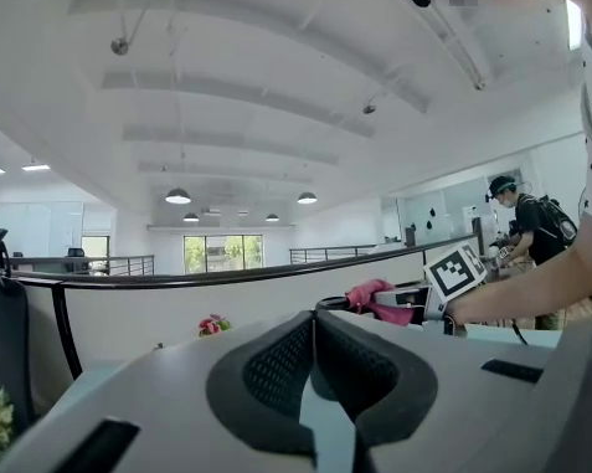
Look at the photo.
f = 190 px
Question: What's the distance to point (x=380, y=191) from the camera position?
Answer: 13.7 feet.

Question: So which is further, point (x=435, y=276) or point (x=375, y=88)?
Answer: Point (x=375, y=88).

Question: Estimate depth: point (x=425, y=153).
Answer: 10.0 feet.

